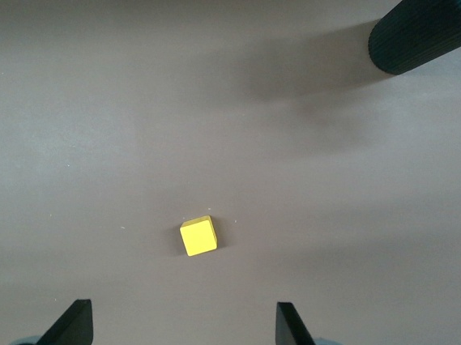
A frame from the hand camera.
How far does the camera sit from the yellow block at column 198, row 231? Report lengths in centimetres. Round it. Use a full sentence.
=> Along the camera's viewing axis, the yellow block at column 198, row 231 is 50 centimetres out.
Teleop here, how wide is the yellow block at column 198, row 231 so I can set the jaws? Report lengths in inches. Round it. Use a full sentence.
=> The width across the yellow block at column 198, row 231 works out to 2 inches.
